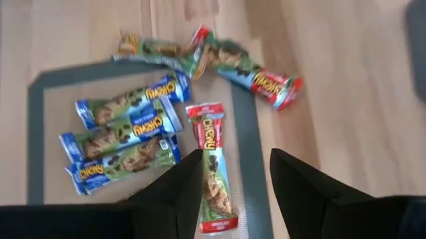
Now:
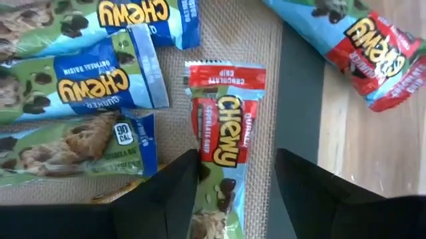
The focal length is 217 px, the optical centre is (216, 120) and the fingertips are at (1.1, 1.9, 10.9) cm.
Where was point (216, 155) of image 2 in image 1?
[205, 146]
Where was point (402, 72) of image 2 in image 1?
[284, 91]
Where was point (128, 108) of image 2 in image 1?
[164, 133]
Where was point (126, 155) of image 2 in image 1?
[166, 154]
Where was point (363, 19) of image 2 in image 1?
[257, 73]
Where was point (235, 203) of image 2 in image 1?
[219, 167]
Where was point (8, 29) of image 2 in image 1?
[110, 109]
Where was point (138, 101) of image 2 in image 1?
[167, 129]
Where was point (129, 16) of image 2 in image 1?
[158, 93]
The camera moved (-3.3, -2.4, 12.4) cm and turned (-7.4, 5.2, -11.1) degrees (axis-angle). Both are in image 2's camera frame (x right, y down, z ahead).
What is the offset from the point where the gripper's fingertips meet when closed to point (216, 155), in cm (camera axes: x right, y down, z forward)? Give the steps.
In image 1: (205, 146)
Lens distortion: small
With the camera's turn undone = (205, 146) rotated by (7.4, -5.2, 11.1) degrees = (183, 114)
Parallax in y = 114 − 155 = -41 px
Pixels from centre = 114 − 120 = -6 px
Depth = (focal length × move down − pixels from centre × move ahead) / parallax = (217 × (-2.4) − (-6) × 12.4) / (-41) = (-520.8 − (-74.4)) / (-41) = -446.4 / (-41) = 10.9 cm
Right of the camera = (x − centre x) × depth / focal length = (216 − 216) × 10.9 / 217 = 0.0 cm
Down from the camera = (y − centre y) × depth / focal length = (155 − 120) × 10.9 / 217 = 1.8 cm
Offset = (right, down, depth) − fingertips = (0.0, 1.8, 10.9) − (1.1, 1.9, 10.9) = (-1.1, -0.1, 0.0) cm
Between the fingers? yes
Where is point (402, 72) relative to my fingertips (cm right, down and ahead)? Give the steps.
In image 1: (284, 91)
Lens distortion: small
With the camera's turn undone = (284, 91) rotated by (7.4, -5.2, 11.1) degrees = (271, 75)
Parallax in x = 271 − 402 = -131 px
Pixels from centre = 271 − 216 = 55 px
Depth = (focal length × move right − pixels from centre × move ahead) / parallax = (217 × (-3.3) − 55 × 12.4) / (-131) = (-716.1 − 682) / (-131) = -1398.1 / (-131) = 10.7 cm
Right of the camera = (x − centre x) × depth / focal length = (402 − 216) × 10.7 / 217 = 9.2 cm
Down from the camera = (y − centre y) × depth / focal length = (72 − 120) × 10.7 / 217 = -2.4 cm
Offset = (right, down, depth) − fingertips = (9.2, -2.4, 10.7) − (1.1, 1.9, 10.9) = (8.1, -4.3, -0.2) cm
Between the fingers? no
